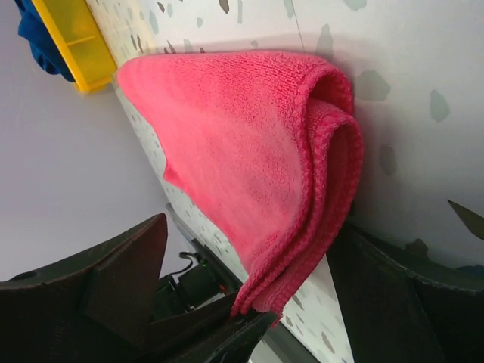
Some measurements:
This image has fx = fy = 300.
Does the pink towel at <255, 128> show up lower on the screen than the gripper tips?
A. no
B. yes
A
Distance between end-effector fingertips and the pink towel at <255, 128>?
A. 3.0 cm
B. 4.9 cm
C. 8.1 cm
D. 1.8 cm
B
